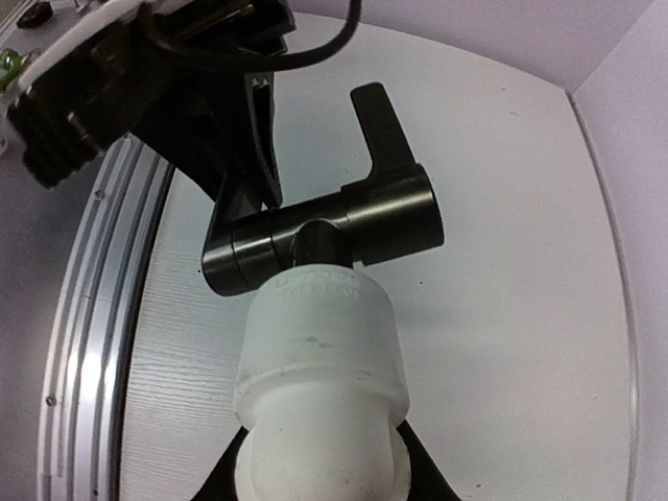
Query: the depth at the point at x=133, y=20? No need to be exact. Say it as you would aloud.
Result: Seventy-one millimetres
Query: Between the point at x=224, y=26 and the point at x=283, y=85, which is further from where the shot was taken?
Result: The point at x=283, y=85
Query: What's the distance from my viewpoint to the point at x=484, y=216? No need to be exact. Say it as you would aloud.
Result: Four hundred fifty-seven millimetres
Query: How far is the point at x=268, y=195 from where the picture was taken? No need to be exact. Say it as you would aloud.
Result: One hundred sixty-eight millimetres
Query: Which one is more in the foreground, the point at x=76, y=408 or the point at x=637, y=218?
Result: The point at x=76, y=408
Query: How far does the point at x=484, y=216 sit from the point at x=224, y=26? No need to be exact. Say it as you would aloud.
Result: Four hundred twenty-four millimetres
